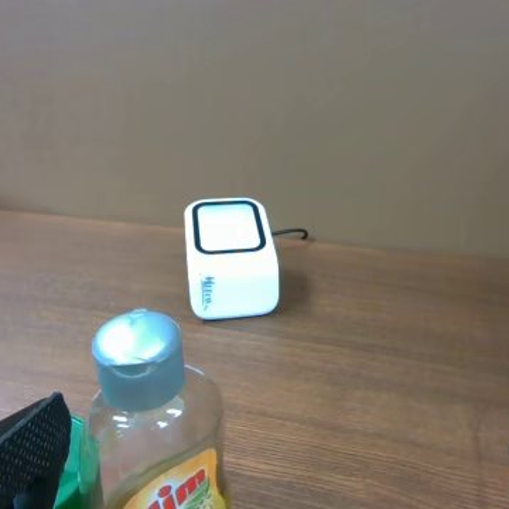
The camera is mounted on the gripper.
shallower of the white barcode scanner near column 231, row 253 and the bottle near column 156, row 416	The bottle
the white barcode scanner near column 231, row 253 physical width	9.0 cm
